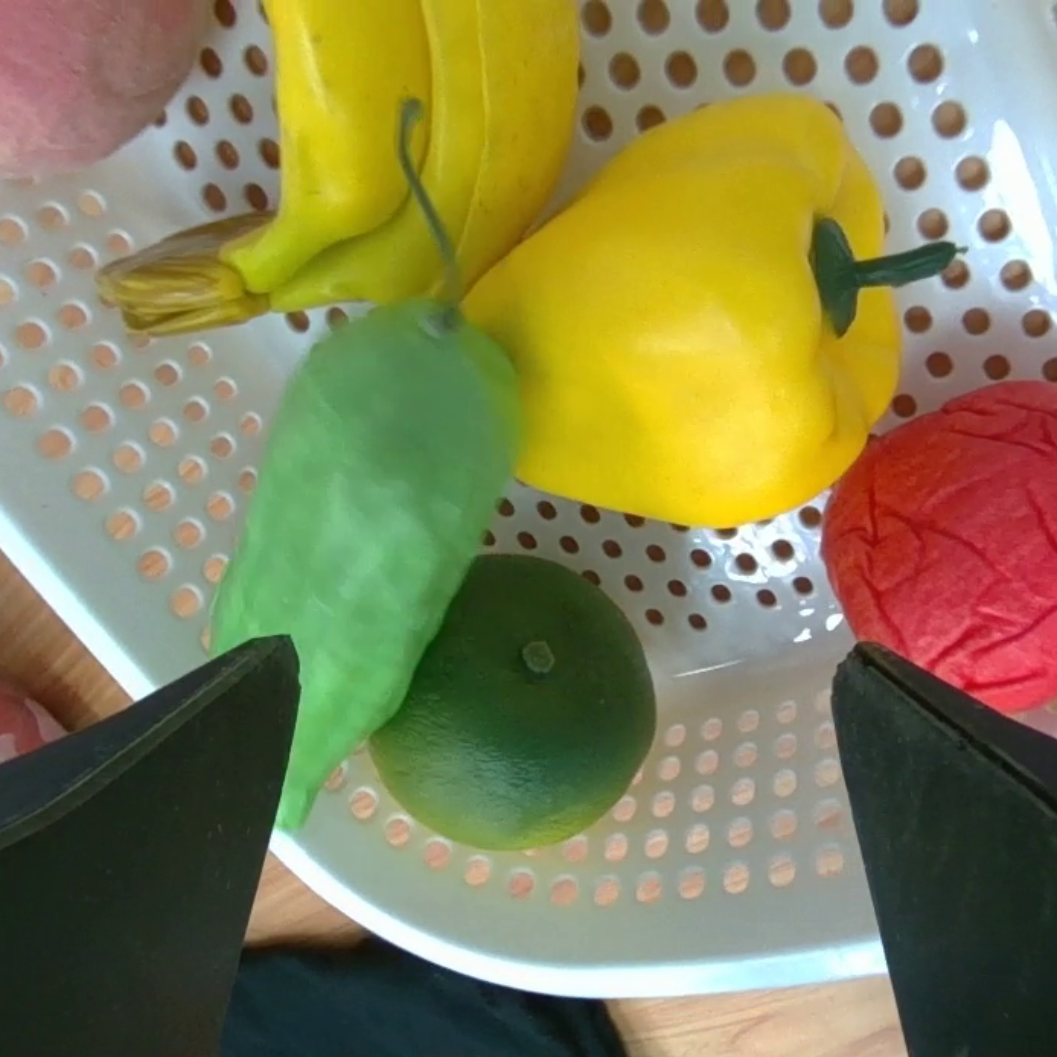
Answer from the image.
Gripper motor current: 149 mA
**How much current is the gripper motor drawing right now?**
149 mA

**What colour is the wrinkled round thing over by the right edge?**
It is red.

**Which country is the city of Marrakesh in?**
Marrakesh is in Morocco.

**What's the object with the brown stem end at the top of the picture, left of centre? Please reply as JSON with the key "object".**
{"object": "bunch of bananas"}

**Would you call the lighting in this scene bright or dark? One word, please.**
Bright

**Let's figure out how wide the yellow pepper at (698,343) is.**
About 8.6 centimeters

